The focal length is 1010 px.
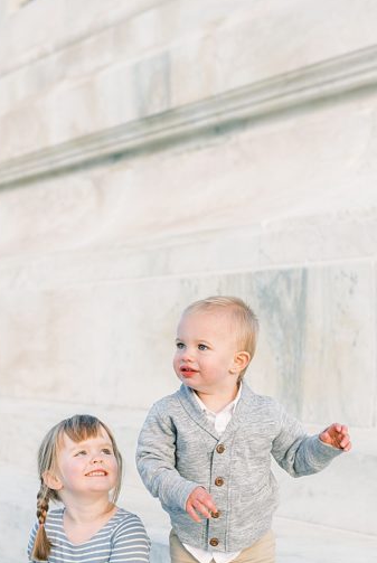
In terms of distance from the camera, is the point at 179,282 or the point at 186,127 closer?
the point at 179,282

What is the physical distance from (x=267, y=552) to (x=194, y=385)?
0.45 meters

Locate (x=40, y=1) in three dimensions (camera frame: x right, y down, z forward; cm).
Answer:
(-111, -210, 772)

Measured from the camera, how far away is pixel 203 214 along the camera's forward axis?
5.14m

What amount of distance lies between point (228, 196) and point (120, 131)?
112 centimetres

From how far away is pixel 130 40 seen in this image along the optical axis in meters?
6.32

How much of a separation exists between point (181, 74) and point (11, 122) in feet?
6.07

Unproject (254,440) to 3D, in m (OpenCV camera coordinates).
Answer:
(0.16, 0.40, 2.51)

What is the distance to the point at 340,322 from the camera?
3.77 m

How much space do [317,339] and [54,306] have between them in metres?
1.91

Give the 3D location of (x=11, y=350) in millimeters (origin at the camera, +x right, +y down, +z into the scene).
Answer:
(-994, 389, 5632)

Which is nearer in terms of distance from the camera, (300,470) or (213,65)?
(300,470)

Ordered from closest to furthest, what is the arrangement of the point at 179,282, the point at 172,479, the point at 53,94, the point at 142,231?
the point at 172,479, the point at 179,282, the point at 142,231, the point at 53,94

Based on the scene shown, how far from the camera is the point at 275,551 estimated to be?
9.11 feet

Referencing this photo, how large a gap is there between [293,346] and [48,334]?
5.99 ft

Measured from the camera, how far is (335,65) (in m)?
4.66

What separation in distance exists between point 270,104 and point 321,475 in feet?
7.66

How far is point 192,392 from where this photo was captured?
257 cm

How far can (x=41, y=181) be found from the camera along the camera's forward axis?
6795mm

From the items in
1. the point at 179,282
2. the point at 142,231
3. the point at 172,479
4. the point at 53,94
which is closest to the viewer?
the point at 172,479

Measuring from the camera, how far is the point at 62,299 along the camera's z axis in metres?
5.28

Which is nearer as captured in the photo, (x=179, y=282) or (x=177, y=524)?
(x=177, y=524)

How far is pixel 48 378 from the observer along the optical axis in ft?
17.5
